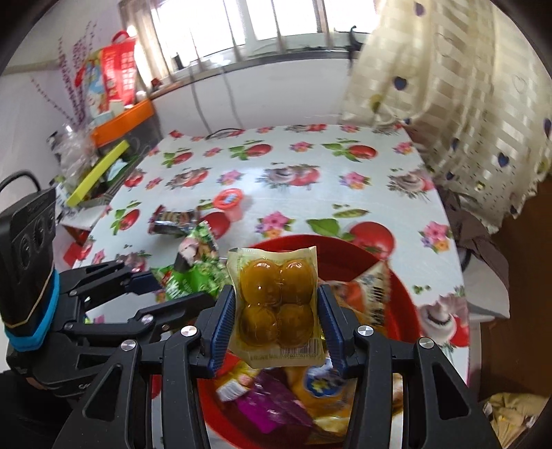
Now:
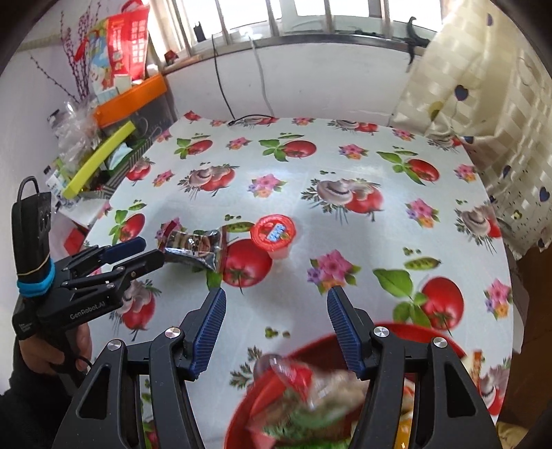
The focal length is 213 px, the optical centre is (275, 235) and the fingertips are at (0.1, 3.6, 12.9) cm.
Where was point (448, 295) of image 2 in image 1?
[377, 234]
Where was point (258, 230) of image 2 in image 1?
[218, 199]
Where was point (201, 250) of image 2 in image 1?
[181, 222]
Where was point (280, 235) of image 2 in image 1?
[232, 199]
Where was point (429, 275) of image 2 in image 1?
[356, 221]
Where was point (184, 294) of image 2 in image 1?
[169, 254]
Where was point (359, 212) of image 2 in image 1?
[299, 185]
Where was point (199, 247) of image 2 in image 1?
[180, 220]
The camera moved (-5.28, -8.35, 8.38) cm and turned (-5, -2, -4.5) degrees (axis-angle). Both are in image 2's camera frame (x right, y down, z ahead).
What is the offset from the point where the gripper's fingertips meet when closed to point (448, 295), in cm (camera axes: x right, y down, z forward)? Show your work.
Match in image 1: (377, 234)
Lens distortion: too large to triangulate
Depth by eye ≈ 18.0 cm
Right of the camera ≈ 20.3 cm
Down from the camera ≈ 7.1 cm
From the fingertips = (right, down, depth) − fingertips = (20.3, 7.1, 18.0) − (0.1, 3.6, 12.9) = (20.2, 3.5, 5.1) cm
Would closing now pinch that exact spot? no
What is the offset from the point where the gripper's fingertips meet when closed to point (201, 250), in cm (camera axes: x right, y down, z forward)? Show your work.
Match in image 1: (181, 222)
Lens distortion: small
Corrected for the turn = (181, 222) rotated by (5, 2, 4.5) degrees = (191, 196)
Disparity in y = 196 − 250 = -54 px
Pixels from centre = 196 − 235 = -39 px
Depth = (focal length × move down − pixels from centre × move ahead) / disparity = (213 × (-8.35) − (-39) × 8.38) / (-54) = (-1778.55 − (-326.82)) / (-54) = -1451.73 / (-54) = 26.9 cm
Right of the camera ≈ -9.8 cm
Down from the camera ≈ 2.1 cm
From the fingertips = (right, down, depth) − fingertips = (-9.8, 2.1, 26.9) − (0.1, 3.6, 12.9) = (-9.9, -1.5, 14.0) cm
Would closing now pinch that exact spot? no
